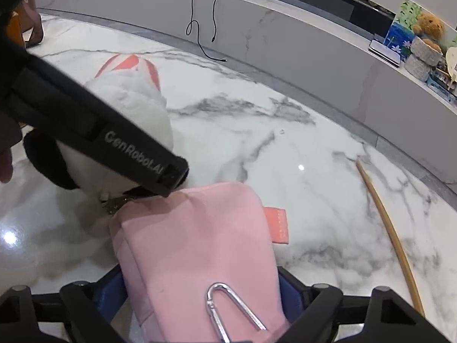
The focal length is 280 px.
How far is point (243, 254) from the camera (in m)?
0.124
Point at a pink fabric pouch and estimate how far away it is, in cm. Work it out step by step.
Pixel: (199, 239)
Opposite edges: (127, 290), (275, 260)
Apparent size = √((275 - 127)² + (290 - 260)²) = 151 px
Physical size ≈ 6.7 cm
Distance = focal length × physical size / apparent size = 280 × 6.7 / 151 = 12.4 cm
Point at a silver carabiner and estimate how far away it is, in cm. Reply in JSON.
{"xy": [225, 307], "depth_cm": 10.9}
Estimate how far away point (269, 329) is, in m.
0.104
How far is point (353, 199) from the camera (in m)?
0.235
